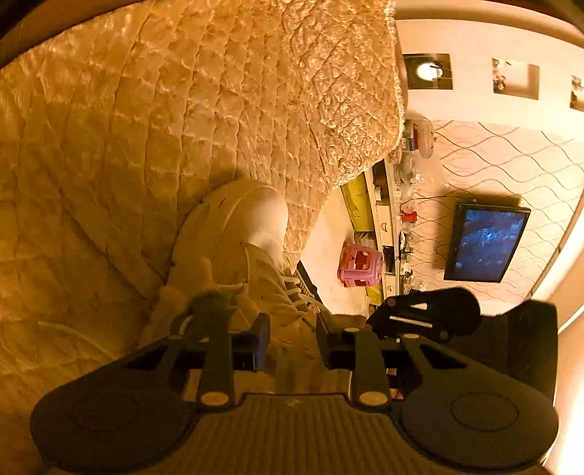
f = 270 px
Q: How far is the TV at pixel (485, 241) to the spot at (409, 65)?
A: 1602 mm
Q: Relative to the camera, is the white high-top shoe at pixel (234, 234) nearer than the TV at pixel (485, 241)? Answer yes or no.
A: yes
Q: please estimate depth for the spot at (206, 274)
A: 225 mm
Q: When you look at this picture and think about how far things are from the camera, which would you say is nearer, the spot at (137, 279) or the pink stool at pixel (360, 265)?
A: the spot at (137, 279)
